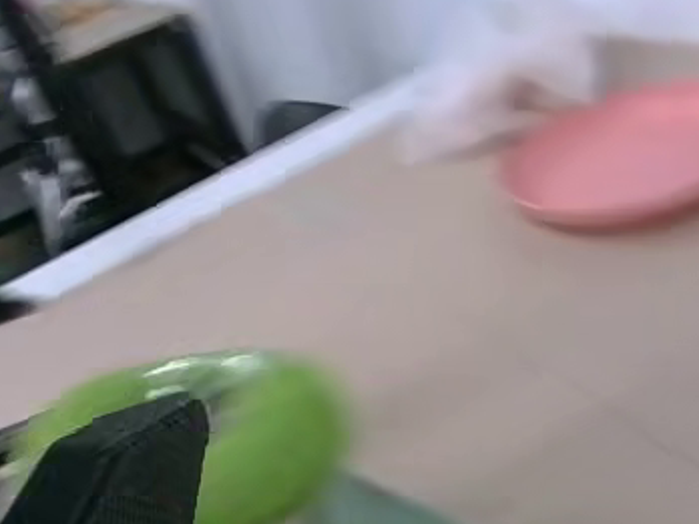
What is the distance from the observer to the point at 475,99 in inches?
27.89

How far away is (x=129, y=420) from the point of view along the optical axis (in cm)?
8.9

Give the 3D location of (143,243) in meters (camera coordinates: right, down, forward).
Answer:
(-0.200, -0.016, 0.795)

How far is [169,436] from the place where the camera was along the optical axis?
0.294 ft

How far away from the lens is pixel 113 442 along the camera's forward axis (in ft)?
0.257

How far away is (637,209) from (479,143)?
23.0 centimetres

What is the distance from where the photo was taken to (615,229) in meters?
0.509

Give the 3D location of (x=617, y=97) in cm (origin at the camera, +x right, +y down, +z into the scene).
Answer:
(22.1, -13.5, 64.8)

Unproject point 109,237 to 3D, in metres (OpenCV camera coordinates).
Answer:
(-0.243, -0.023, 0.829)

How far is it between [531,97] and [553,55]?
0.045 metres

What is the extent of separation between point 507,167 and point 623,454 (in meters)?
0.314

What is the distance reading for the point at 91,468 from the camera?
7.3 cm

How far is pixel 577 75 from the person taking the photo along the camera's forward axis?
69.1 centimetres

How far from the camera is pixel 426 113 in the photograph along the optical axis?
29.18 inches

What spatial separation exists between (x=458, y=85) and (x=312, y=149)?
0.185 m

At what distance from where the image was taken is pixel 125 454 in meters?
0.077
